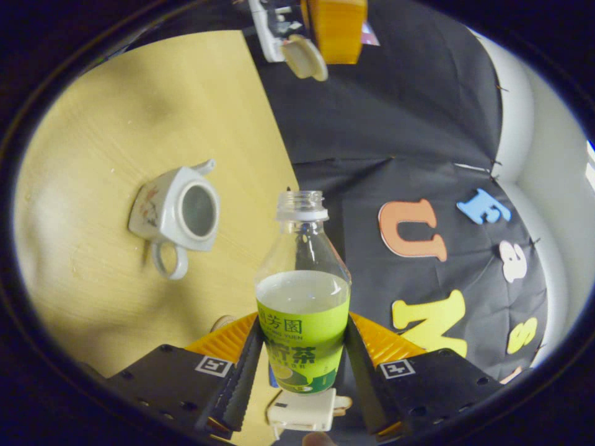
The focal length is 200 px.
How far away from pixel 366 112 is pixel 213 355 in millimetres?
963

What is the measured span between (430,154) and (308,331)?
1118mm

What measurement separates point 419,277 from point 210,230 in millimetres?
625

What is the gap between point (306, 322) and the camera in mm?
84

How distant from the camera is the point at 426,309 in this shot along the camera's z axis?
450mm

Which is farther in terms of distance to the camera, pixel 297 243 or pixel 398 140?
pixel 398 140

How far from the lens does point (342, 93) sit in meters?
0.722

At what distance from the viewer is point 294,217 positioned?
0.317 feet

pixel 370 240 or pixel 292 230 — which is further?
pixel 370 240

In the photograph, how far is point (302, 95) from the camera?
2.469ft

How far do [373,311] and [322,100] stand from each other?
3.128 feet

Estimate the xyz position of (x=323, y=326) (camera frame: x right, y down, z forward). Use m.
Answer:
(0.013, 0.059, 0.087)

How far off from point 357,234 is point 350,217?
81 mm

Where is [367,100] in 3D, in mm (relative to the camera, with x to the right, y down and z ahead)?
(314, -650, 711)

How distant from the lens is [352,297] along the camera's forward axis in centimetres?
50.7

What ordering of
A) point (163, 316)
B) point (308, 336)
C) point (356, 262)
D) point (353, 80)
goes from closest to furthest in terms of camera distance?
point (308, 336), point (163, 316), point (356, 262), point (353, 80)

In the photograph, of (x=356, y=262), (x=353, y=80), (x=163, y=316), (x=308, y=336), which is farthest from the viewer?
(x=353, y=80)

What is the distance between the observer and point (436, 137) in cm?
72.4

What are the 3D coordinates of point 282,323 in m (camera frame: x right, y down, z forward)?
(-0.008, 0.056, 0.087)

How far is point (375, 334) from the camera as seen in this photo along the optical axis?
0.084m

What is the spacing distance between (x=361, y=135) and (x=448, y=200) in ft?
1.741

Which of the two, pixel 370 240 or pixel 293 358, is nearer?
pixel 293 358

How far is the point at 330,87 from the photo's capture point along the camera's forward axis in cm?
72.9
